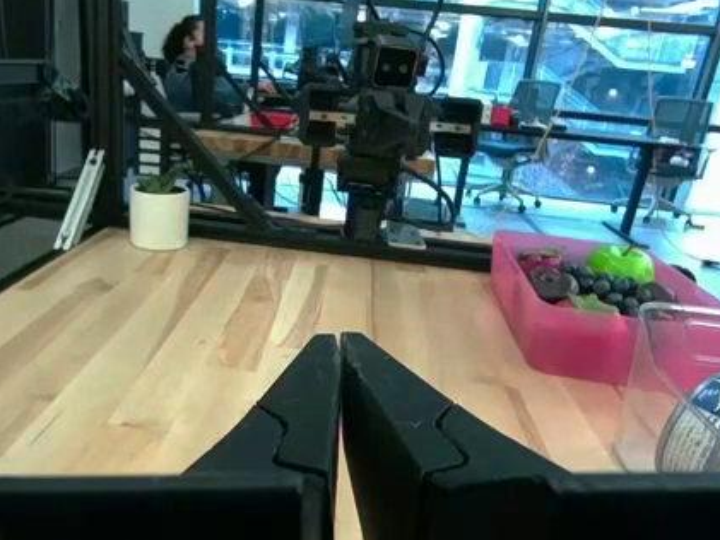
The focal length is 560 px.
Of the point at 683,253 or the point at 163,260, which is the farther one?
the point at 683,253

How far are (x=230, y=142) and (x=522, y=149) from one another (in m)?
3.76

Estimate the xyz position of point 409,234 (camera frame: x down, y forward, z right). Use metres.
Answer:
(-0.049, 0.797, 0.067)

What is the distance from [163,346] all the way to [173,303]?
89 mm

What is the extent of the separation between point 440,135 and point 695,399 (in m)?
0.37

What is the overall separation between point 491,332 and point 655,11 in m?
5.04

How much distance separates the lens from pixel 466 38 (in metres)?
4.72

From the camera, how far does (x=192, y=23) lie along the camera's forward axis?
2618mm

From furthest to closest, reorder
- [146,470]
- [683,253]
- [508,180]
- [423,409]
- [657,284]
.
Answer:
[508,180]
[683,253]
[657,284]
[146,470]
[423,409]

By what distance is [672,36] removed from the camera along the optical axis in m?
4.68

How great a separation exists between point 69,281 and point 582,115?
4934 mm

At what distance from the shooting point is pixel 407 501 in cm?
7.0

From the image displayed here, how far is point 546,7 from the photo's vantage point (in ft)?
15.12

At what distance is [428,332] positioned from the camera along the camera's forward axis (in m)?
0.57

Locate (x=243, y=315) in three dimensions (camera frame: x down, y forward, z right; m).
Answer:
(0.045, 0.546, -0.117)

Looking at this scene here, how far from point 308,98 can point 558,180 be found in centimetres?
488.9

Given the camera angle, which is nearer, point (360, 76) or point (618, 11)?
point (360, 76)

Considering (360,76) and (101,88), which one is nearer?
(360,76)

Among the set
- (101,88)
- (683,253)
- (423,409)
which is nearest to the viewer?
(423,409)

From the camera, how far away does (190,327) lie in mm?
506

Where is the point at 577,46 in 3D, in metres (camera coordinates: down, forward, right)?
(-1.808, 4.706, 1.741)

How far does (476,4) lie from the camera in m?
4.62

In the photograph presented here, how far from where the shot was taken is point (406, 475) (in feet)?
0.23
